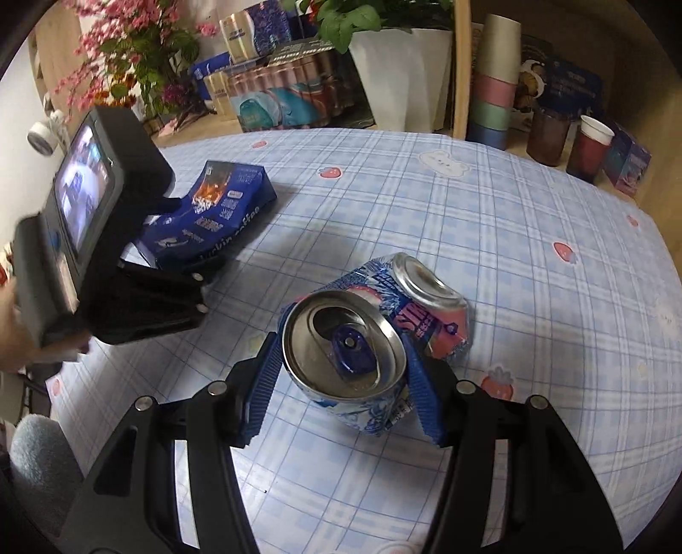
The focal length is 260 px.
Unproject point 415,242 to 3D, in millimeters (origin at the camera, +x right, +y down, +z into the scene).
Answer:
(61, -25, 210)

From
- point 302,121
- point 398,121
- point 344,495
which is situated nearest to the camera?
point 344,495

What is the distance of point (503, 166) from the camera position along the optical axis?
0.270 metres

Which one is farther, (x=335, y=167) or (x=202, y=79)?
(x=202, y=79)

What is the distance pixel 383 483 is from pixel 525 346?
126mm

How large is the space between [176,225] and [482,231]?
309mm

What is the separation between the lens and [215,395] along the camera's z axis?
6.6 cm

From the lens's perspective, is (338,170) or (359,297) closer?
(359,297)

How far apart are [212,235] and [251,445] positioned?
7.11 inches

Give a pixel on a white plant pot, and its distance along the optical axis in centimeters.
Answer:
[405, 81], 29.8 centimeters

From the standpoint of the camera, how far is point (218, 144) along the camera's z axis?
0.429 metres

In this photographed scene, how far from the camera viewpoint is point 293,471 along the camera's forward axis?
11.9 cm

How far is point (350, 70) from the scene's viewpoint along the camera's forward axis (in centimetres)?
43.2

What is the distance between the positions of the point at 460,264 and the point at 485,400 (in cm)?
14.4

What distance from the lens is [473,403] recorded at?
0.063 meters

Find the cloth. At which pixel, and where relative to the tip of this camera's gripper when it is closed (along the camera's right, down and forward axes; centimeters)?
[533,205], offset (20.6, -11.0, 9.3)

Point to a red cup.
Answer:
[593,145]

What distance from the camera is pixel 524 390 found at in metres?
0.125

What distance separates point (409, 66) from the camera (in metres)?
0.274

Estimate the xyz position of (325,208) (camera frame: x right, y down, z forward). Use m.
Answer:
(-0.016, -0.063, 0.251)
